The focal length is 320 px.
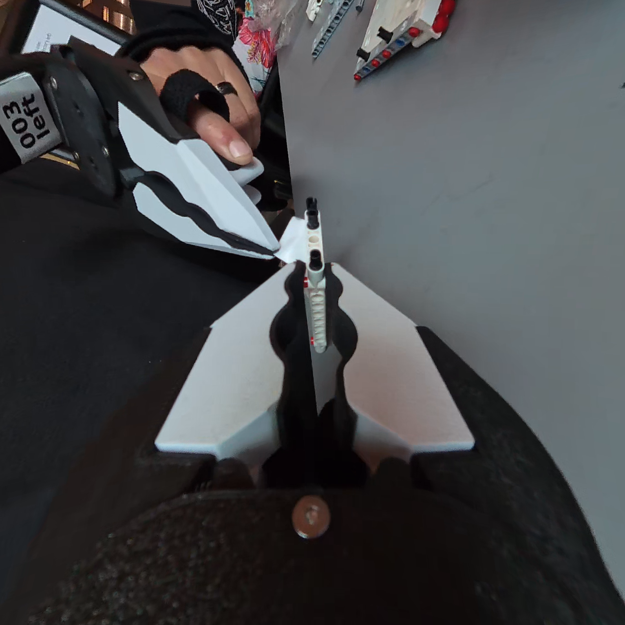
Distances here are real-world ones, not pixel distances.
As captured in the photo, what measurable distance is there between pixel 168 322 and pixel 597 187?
26.8cm

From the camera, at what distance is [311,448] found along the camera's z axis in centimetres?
22.7

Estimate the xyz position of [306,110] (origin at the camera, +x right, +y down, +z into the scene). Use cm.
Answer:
(-0.7, -22.9, 34.7)

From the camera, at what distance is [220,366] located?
3.26 inches

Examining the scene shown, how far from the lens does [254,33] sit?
57.9 centimetres

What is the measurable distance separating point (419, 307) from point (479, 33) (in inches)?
5.12

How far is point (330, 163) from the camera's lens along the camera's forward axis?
10.26 inches

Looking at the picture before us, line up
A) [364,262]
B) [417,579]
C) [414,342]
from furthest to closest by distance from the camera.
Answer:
[364,262], [414,342], [417,579]

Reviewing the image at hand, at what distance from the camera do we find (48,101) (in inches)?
6.95

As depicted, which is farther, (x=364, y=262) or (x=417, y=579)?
(x=364, y=262)

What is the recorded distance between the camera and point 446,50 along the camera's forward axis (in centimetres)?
15.7

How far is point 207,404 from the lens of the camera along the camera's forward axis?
73 mm

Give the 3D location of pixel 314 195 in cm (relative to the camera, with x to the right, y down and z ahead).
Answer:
(0.2, -10.6, 27.9)

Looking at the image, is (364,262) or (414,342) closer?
(414,342)

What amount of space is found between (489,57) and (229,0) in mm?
1059

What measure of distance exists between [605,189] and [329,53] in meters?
0.327

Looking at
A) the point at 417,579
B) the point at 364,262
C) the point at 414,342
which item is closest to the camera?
the point at 417,579

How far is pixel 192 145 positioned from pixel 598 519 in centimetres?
19.2

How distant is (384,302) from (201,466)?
0.230 ft

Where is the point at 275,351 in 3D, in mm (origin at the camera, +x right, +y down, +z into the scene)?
(-10, 10, 87)

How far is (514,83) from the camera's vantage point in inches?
4.68

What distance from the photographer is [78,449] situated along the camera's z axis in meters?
0.202
